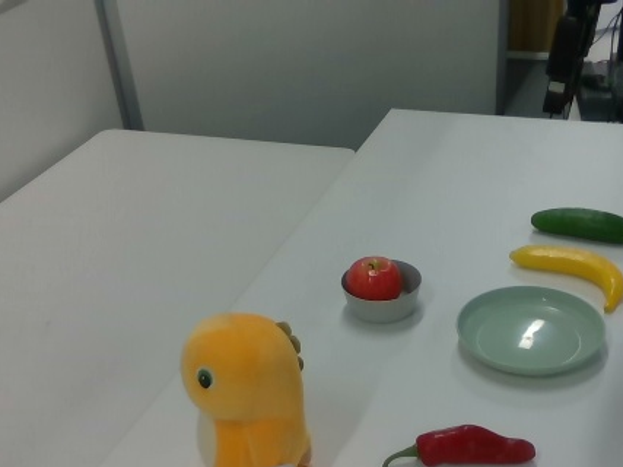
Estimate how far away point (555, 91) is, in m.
0.960
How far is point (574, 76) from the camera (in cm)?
104.0
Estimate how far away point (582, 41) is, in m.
0.946
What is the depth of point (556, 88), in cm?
96.3
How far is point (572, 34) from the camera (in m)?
0.909
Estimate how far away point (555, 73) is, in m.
0.932
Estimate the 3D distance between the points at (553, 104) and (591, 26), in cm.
8.7
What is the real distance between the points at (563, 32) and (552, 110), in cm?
8.7
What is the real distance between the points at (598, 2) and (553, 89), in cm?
9.6
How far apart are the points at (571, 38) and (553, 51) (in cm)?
2.1
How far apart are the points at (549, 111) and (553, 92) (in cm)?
2.5
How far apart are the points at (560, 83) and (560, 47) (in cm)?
4.4
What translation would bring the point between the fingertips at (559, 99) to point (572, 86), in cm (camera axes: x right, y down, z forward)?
2.3, -2.4, 2.9
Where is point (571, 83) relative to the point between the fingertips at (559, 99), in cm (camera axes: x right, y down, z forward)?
2.1, -2.7, 2.8
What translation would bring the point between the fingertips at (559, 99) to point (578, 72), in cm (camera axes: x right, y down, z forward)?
2.7, -3.7, 1.8
